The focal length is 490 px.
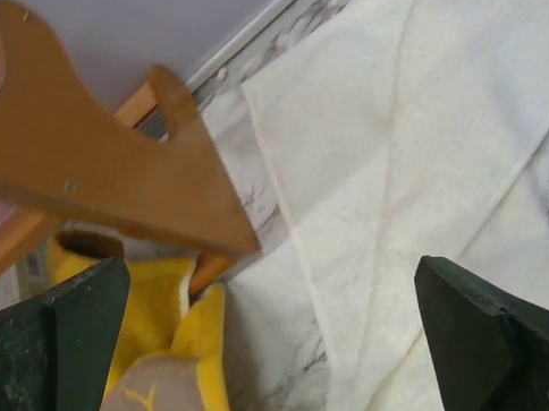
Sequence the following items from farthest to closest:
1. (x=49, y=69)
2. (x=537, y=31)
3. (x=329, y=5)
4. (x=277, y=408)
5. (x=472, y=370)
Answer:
1. (x=329, y=5)
2. (x=277, y=408)
3. (x=537, y=31)
4. (x=49, y=69)
5. (x=472, y=370)

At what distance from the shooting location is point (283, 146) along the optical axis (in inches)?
14.16

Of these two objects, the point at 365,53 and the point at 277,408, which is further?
the point at 365,53

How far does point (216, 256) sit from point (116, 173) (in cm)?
10.2

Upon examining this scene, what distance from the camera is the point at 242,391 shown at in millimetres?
330

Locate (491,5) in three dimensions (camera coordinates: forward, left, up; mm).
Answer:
(299, -135, 125)

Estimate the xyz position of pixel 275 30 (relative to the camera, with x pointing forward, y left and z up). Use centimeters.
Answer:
(39.3, -0.1, 14.0)

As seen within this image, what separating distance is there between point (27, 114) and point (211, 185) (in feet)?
0.459

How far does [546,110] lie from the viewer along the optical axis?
267 millimetres

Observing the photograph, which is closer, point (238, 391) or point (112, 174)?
point (112, 174)

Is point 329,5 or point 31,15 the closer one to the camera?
point 31,15

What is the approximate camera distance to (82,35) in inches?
14.14

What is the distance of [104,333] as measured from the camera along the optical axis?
131 millimetres

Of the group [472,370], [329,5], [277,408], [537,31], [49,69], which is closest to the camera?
[472,370]

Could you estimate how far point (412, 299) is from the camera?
0.269m

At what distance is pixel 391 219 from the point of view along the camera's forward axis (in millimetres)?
297

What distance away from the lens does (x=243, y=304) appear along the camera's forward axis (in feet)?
1.135

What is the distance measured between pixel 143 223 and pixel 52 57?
0.099 meters

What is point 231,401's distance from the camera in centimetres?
33.2

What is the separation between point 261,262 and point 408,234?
0.355 ft

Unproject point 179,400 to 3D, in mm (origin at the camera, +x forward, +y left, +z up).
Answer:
(272, 52, -107)

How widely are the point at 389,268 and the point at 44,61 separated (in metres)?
0.216

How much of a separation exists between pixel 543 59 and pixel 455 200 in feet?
0.314
